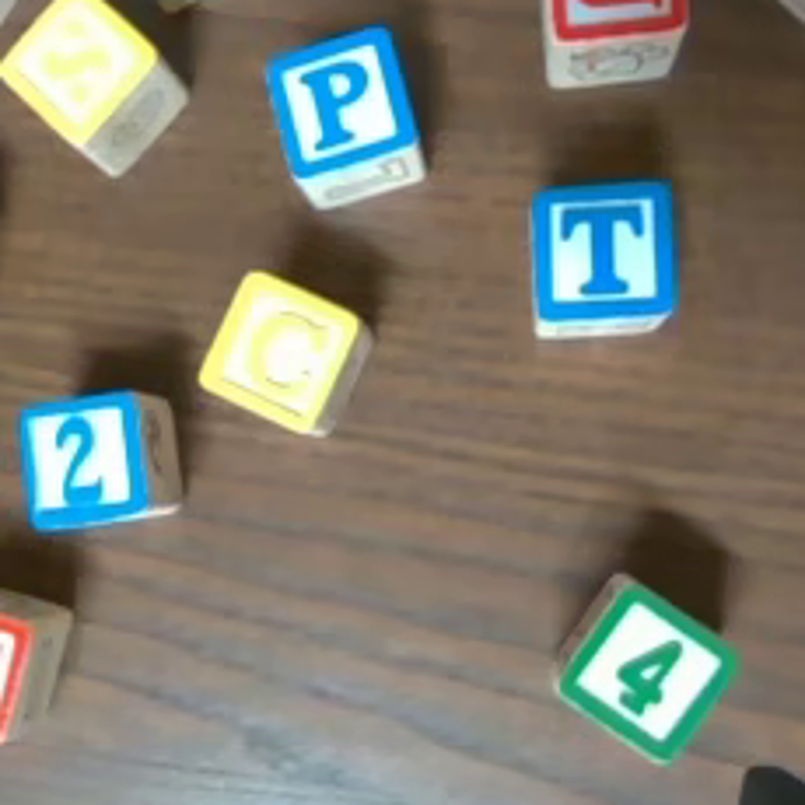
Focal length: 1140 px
- lens-to-yellow block at (82, 57) distance: 27.1cm
- the yellow block at (82, 57) width across: 2.9cm
